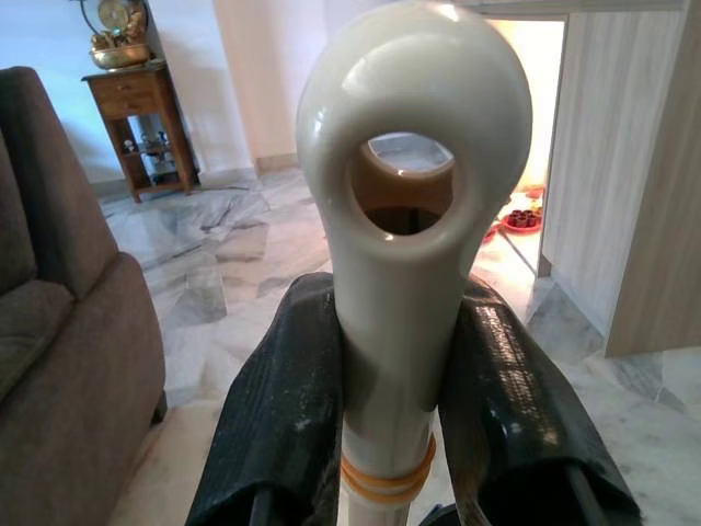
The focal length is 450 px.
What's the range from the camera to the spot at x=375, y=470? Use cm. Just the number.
9.8
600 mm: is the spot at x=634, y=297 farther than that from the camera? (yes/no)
Yes.
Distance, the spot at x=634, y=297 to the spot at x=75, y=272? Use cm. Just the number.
113.0
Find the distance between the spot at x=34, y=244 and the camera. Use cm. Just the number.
77.4
